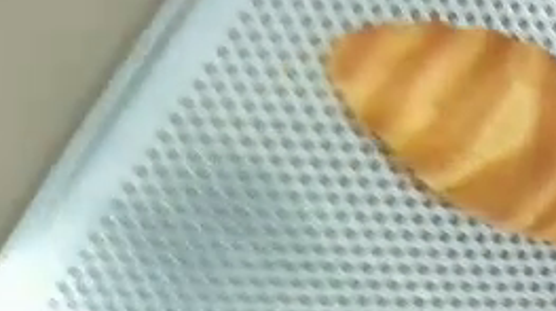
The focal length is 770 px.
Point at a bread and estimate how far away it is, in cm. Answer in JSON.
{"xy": [476, 108], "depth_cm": 26.0}
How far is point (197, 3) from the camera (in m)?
0.298
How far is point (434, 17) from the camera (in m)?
0.304
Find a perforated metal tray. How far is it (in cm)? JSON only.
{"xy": [216, 305], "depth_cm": 30.5}
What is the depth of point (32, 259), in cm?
30.0
